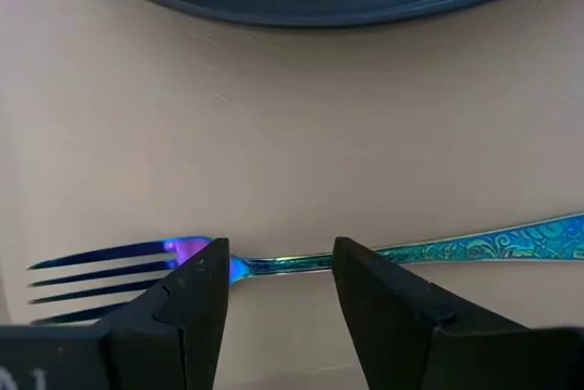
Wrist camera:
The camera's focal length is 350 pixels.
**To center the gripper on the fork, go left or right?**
Right

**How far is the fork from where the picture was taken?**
107 mm

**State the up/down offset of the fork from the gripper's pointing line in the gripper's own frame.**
7 mm up

